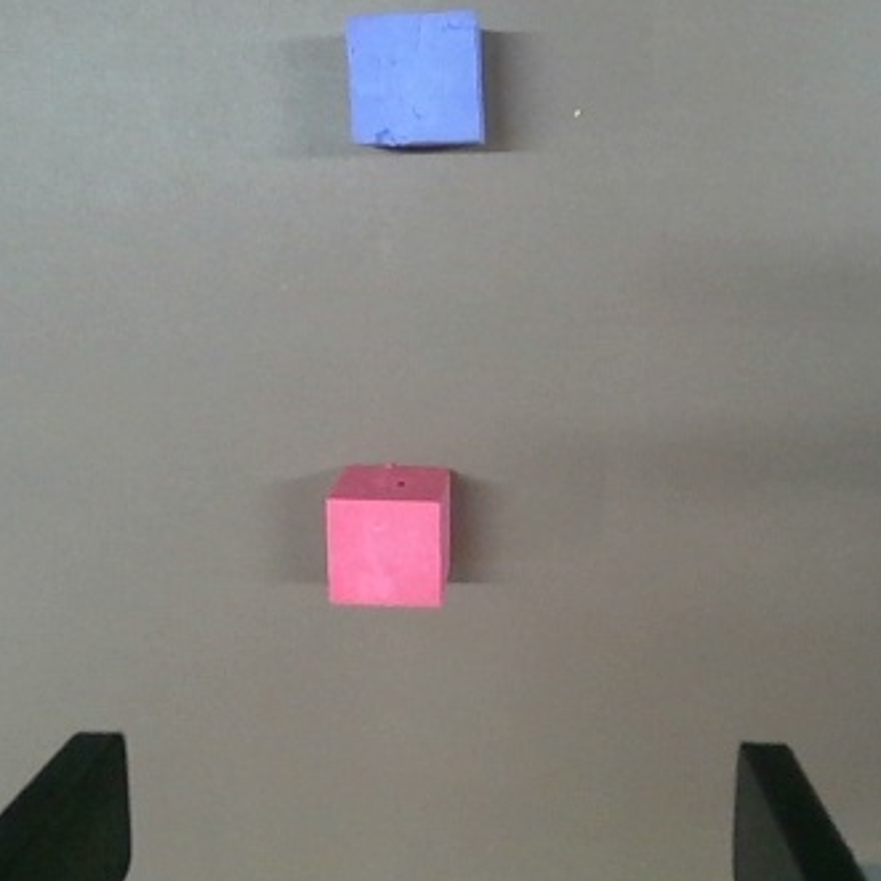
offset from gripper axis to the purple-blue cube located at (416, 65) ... left: 1.1 inches and up: 7.7 inches
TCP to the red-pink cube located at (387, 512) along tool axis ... 14.6 inches
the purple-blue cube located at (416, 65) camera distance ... 19.1 inches
